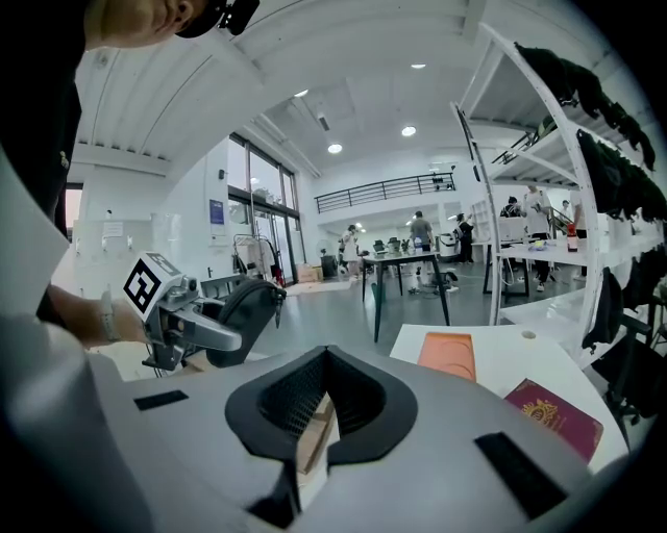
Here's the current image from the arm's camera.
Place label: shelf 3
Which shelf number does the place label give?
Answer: The label gives shelf number 3.
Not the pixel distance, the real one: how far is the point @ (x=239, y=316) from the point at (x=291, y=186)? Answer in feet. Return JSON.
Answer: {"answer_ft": 19.6}
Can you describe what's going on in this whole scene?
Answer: This is a fisheye view of a bright, white-walled workshop with tables, a white shelving rack and several people in the background. In front is a grey gripper with black textured jaws, and on the left a person's arm is beside another device with a black and white square marker. A white table on the right has an orange item and a dark red booklet on it.
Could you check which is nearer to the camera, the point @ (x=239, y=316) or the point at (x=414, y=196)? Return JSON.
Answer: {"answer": "point @ (x=239, y=316)"}
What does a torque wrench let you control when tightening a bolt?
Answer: How much turning force is applied
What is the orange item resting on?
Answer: The orange item is on the white table.
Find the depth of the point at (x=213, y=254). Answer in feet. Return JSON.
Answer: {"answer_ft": 7.9}
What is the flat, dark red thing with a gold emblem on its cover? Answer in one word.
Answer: Passport
